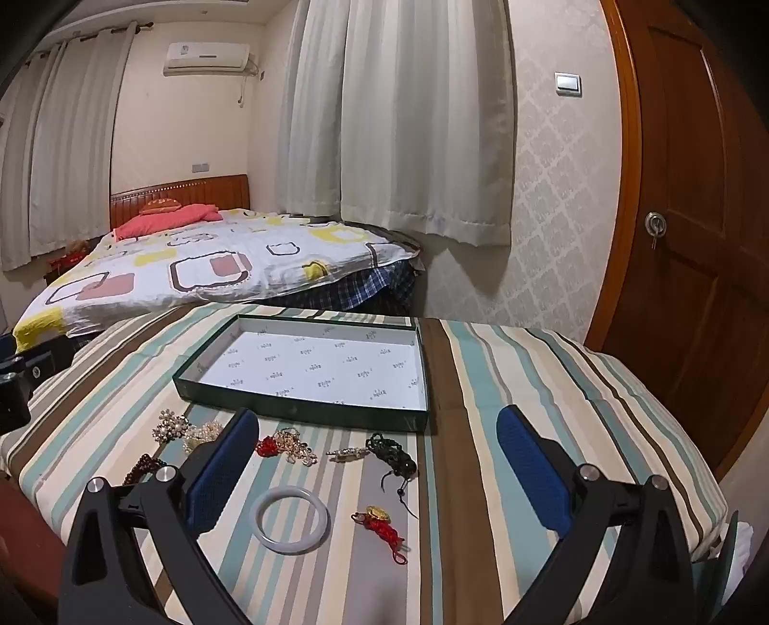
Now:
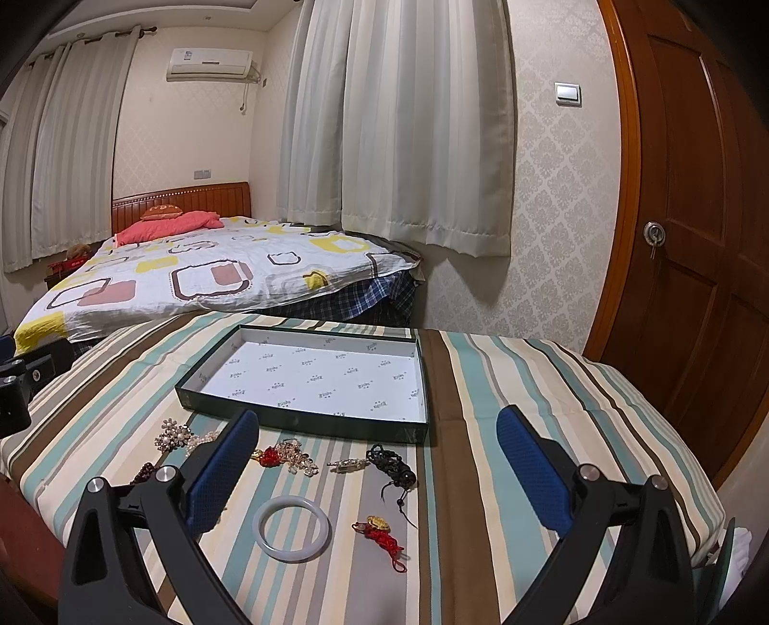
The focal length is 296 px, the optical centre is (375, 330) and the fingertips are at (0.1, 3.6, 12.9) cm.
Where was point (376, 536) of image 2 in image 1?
[376, 527]
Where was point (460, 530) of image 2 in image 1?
[461, 519]
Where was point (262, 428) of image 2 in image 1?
[261, 420]
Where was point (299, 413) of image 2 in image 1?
[297, 401]
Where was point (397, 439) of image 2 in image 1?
[397, 427]
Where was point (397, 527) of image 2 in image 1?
[397, 518]
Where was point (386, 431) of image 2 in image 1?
[385, 419]
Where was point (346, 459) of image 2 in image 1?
[345, 448]
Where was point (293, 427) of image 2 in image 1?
[292, 416]
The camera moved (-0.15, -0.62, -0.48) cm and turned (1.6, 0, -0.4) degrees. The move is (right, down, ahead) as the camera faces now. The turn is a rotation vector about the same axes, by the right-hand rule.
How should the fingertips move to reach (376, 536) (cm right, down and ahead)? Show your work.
In image 1: (376, 527)
Lens distortion: too large to triangulate
Depth by eye ≈ 21.4 cm
Right of the camera ≈ 0.1 cm
Down from the camera ≈ 18.2 cm
Offset = (right, down, depth) - fingertips = (0.1, 18.2, 21.4) - (0.1, 3.6, 12.9) = (0.0, 14.6, 8.5) cm
Is that point where the fingertips would close? no
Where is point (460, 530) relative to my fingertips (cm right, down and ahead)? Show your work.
In image 1: (461, 519)
Lens distortion: too large to triangulate
Depth by eye ≈ 22.2 cm
Right of the camera ≈ 7.9 cm
Down from the camera ≈ 18.8 cm
Offset = (right, down, depth) - fingertips = (7.9, 18.8, 22.2) - (0.1, 3.6, 12.9) = (7.8, 15.2, 9.3) cm
Is that point where the fingertips would close? no
